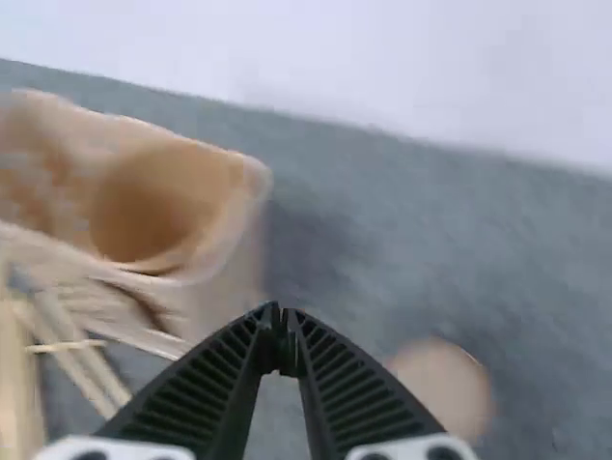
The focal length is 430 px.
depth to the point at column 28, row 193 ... 29 centimeters
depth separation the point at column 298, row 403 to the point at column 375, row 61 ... 15 centimeters
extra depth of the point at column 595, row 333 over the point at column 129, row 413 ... 24 centimeters
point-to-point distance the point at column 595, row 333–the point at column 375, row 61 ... 31 centimeters
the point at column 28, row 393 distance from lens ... 30 centimeters
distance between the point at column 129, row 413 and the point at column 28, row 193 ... 26 centimeters
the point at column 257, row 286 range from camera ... 34 centimeters
